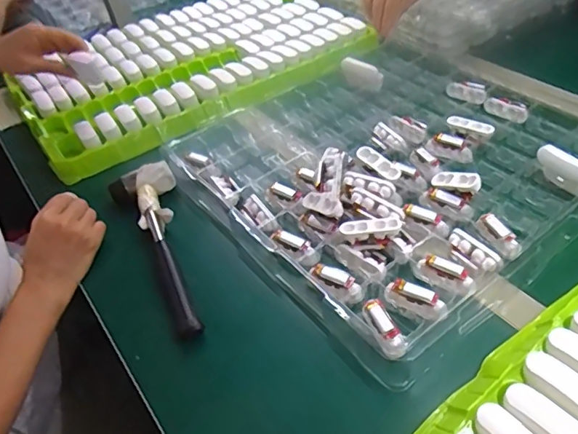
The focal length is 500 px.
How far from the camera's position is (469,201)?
21.45 inches

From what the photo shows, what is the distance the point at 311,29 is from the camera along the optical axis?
875 mm

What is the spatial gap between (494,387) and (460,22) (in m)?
0.561

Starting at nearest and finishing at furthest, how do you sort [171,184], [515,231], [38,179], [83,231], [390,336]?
[390,336] < [515,231] < [83,231] < [171,184] < [38,179]

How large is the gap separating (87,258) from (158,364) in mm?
153

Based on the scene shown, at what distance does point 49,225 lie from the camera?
55.5 cm

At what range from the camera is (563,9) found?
2.786ft

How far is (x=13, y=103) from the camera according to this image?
845mm

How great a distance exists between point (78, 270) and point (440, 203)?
1.317ft

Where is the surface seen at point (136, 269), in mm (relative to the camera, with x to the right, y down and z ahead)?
(-167, 58, 569)

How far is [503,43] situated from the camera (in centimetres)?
80.9

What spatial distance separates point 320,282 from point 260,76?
1.350ft

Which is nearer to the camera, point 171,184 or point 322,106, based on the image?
point 171,184

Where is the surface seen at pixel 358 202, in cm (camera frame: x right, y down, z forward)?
(7.5, -1.5, 53.7)

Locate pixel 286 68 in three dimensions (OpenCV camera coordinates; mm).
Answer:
(-4, -238, 811)

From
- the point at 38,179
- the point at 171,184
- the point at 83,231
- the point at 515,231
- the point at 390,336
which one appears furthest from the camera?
the point at 38,179

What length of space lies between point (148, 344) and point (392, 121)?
0.422m

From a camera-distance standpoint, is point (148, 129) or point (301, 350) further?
point (148, 129)

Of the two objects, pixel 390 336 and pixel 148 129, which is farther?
pixel 148 129

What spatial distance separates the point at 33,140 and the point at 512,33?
2.545 ft

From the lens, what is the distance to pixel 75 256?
1.817 feet

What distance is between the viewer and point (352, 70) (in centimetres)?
75.0

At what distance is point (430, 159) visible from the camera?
23.94 inches
